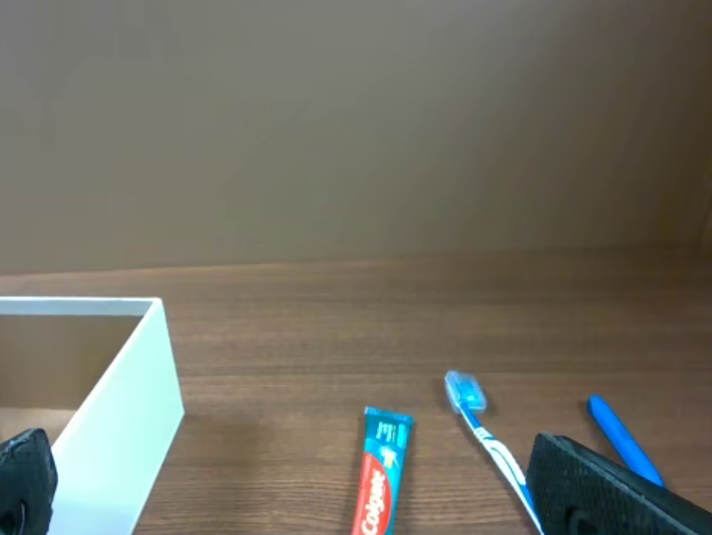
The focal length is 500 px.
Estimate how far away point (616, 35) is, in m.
0.522
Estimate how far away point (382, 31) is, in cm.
51.4
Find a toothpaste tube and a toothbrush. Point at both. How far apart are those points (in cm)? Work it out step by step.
Toothpaste tube: at (388, 425), depth ≈ 34.8 cm
Toothbrush: at (466, 396), depth ≈ 37.2 cm
Gap across the image ≈ 6.5 cm
Depth gap = 37.2 - 34.8 = 2.4 cm
Distance = √(gap across the image² + depth gap²) = √(6.5² + 2.4²) = 6.9 cm
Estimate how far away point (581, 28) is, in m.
0.518
